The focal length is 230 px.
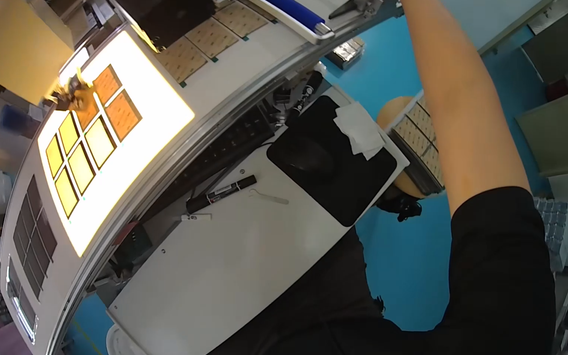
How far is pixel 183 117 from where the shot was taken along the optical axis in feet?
0.89

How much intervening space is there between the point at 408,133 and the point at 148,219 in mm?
577

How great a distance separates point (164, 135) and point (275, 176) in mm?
216

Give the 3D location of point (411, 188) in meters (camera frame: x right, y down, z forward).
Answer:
(0.313, 0.023, 0.503)

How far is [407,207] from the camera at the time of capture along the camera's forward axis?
0.76 m

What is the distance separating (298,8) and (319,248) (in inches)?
16.19

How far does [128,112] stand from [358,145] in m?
0.41

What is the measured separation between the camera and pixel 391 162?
17.37 inches

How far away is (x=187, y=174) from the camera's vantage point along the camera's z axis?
0.39 metres

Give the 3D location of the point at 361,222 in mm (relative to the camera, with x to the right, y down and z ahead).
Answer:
(330, 194, 932)

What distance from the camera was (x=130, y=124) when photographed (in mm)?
265

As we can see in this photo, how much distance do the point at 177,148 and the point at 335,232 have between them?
30.6 centimetres

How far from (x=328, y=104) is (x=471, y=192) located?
1.172ft

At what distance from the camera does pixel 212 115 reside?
0.918 feet

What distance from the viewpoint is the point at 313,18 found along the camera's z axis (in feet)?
0.90

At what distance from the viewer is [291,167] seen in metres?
0.42

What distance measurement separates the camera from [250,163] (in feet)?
1.39

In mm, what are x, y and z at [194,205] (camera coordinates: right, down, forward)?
(-166, 49, 399)
